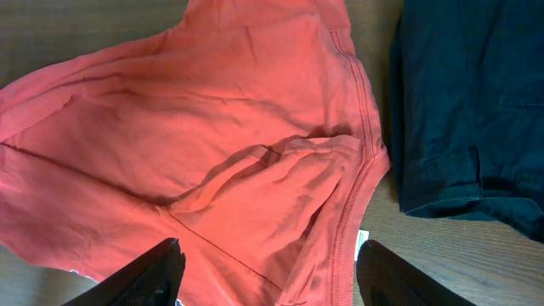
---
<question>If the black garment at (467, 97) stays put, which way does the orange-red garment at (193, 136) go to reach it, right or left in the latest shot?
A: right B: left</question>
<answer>A: right</answer>
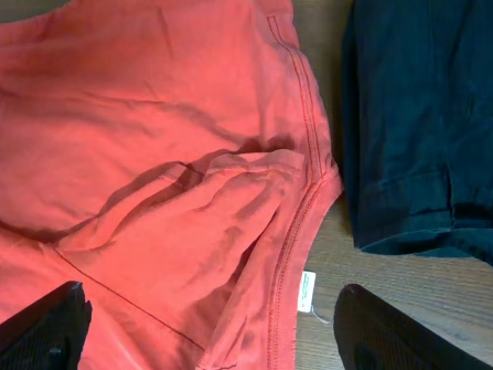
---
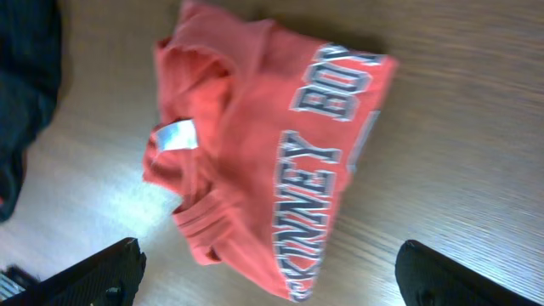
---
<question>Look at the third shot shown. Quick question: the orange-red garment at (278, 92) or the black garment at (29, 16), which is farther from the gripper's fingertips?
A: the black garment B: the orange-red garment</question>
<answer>A: the black garment</answer>
